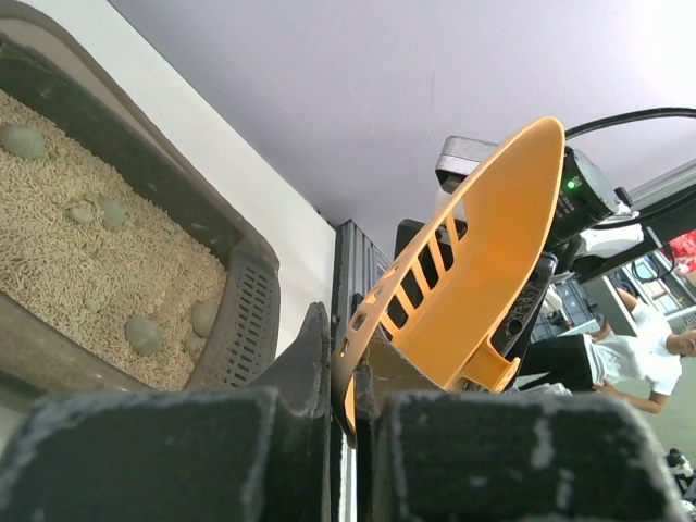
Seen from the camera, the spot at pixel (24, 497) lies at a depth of 3.0 centimeters.
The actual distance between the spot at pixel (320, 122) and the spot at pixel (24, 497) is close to 80.4 centimeters.
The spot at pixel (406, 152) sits 82.1 centimeters from the camera.
